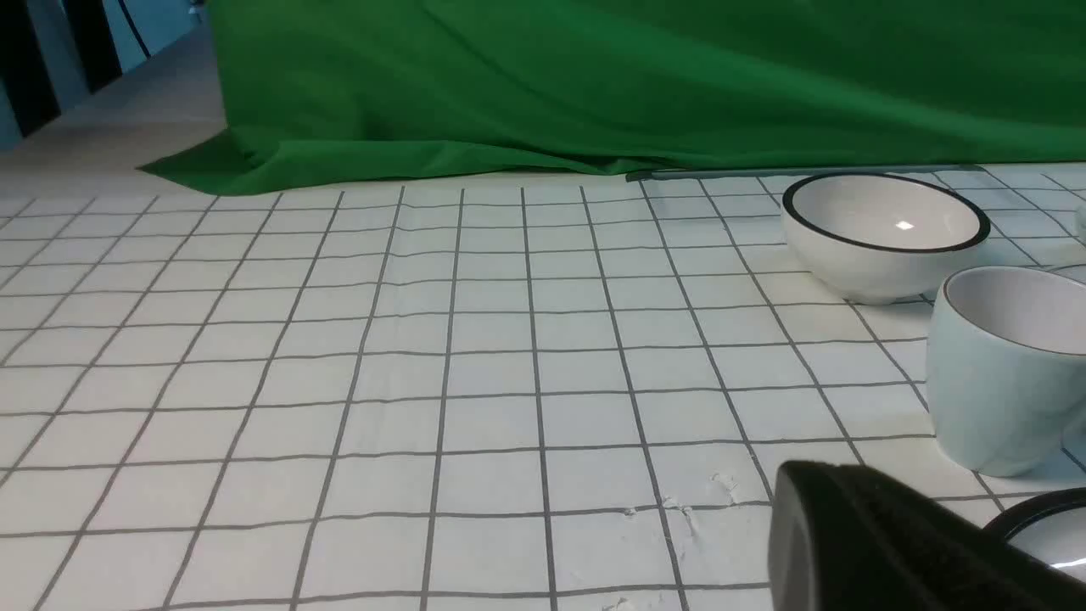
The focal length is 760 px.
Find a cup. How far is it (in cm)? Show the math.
Position in the image: (1004, 374)
Opposite edges: (1006, 266), (1006, 476)
Apparent span = 476 - 266 = 210 px
Actual span ≈ 9.1 cm
Depth = focal length · actual span / apparent span = 760 · 9.1 / 210 = 32.9 cm
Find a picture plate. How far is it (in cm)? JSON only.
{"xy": [1044, 525], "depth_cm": 28.7}
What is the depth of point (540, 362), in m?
0.410
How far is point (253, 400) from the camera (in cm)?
38.4
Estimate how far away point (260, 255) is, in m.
0.519
